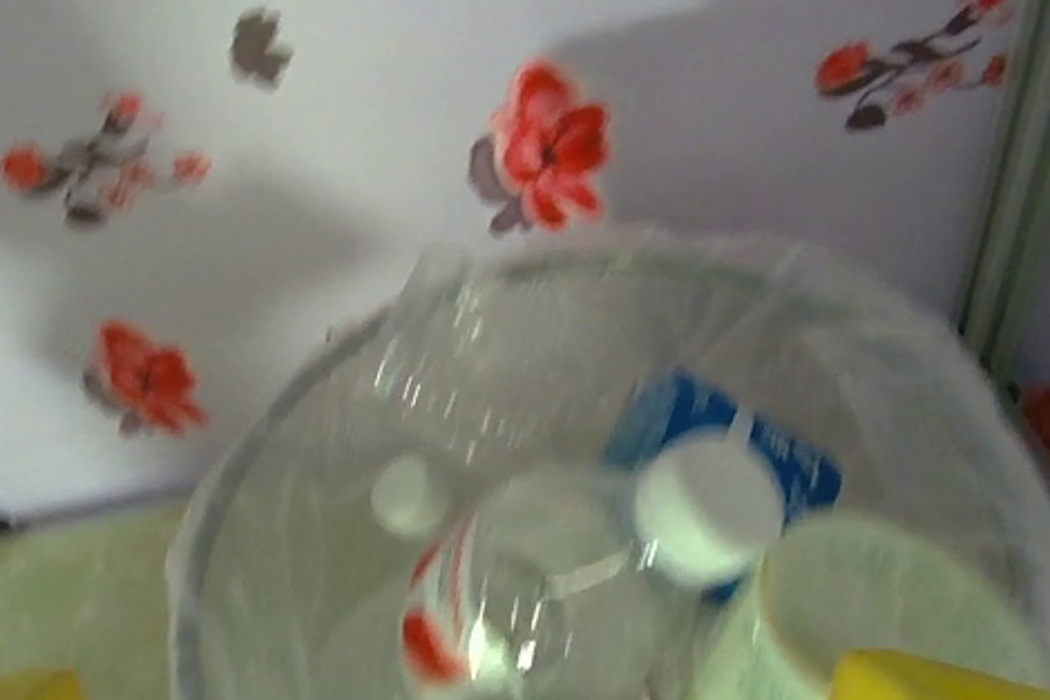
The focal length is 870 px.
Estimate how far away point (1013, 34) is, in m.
0.483
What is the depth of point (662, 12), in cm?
46.6
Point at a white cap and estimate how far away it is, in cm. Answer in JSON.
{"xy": [709, 504], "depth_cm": 19.7}
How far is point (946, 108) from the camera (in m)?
0.513
